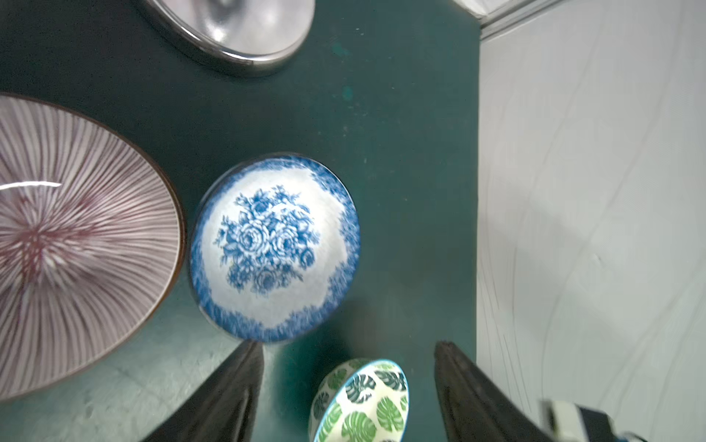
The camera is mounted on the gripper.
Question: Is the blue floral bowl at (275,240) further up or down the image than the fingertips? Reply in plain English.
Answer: The blue floral bowl at (275,240) is further up in the image.

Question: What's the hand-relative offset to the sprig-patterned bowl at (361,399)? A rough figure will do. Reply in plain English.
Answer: The move is 1cm to the right, 18cm down and 8cm forward.

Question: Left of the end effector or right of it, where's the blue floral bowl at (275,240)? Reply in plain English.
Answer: My answer: left.

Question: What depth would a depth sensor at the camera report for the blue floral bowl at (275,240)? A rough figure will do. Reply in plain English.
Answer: Somewhere near 17cm.

